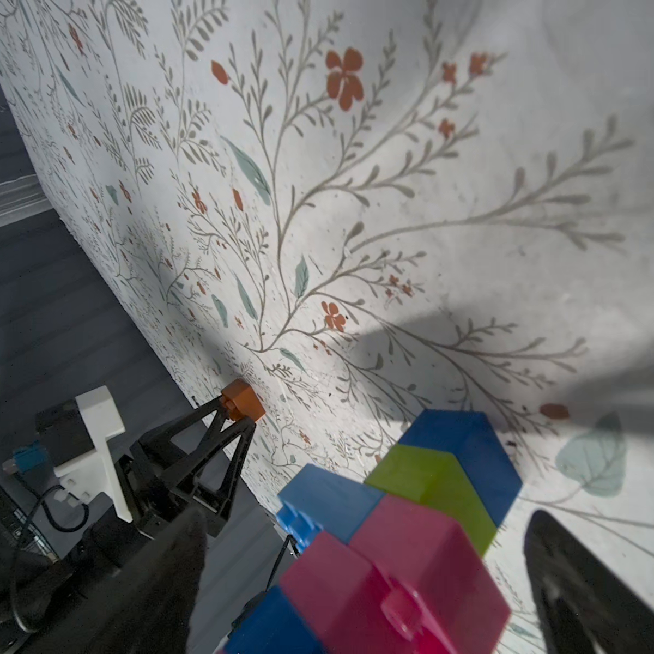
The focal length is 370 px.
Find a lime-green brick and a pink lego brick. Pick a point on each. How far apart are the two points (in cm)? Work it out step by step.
Lime-green brick: at (423, 475), depth ≈ 11.7 cm
Pink lego brick: at (444, 598), depth ≈ 8.7 cm
Difference in the image plane ≈ 1.6 cm
Depth difference = 11.7 − 8.7 = 3.0 cm
Distance = √(difference in the image plane² + depth difference²) = √(1.6² + 3.0²) = 3.4 cm
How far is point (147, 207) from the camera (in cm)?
27.5
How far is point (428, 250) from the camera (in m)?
0.11
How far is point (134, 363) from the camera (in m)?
0.73
